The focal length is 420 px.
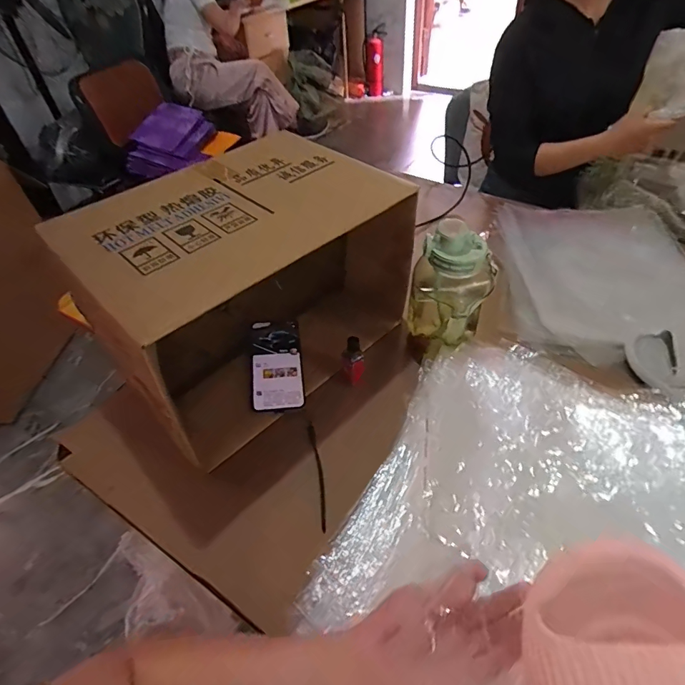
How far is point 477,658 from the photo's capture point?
0.330 meters

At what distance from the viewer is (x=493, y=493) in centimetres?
48.5

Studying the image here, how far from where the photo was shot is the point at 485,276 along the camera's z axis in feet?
1.864

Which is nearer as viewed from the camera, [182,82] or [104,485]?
[104,485]

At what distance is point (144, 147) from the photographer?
5.213 ft

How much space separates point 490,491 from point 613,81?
40.89 inches

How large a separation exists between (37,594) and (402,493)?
3.846ft

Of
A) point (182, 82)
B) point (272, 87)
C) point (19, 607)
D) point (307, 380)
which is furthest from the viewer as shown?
point (272, 87)

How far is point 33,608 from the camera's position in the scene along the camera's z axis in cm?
108.7

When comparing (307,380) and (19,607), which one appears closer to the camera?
(307,380)

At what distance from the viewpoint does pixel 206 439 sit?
1.838ft

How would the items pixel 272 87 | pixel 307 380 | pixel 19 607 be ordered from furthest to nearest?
pixel 272 87, pixel 19 607, pixel 307 380

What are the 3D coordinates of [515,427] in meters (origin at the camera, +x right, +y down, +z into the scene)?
(0.216, 0.107, 0.528)

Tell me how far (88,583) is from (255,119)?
2.097m

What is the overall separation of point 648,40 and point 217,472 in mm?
1273

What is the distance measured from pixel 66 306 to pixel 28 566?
2.473ft

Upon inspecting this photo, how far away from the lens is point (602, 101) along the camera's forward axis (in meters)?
1.010

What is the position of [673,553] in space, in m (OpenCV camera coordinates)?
(0.335, 0.213, 0.427)

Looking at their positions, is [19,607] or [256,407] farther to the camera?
[19,607]

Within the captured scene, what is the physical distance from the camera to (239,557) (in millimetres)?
489

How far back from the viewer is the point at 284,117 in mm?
2365

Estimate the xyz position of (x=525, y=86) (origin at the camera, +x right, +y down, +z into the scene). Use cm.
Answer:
(43.8, -61.2, 100.5)

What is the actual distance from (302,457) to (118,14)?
191.2cm
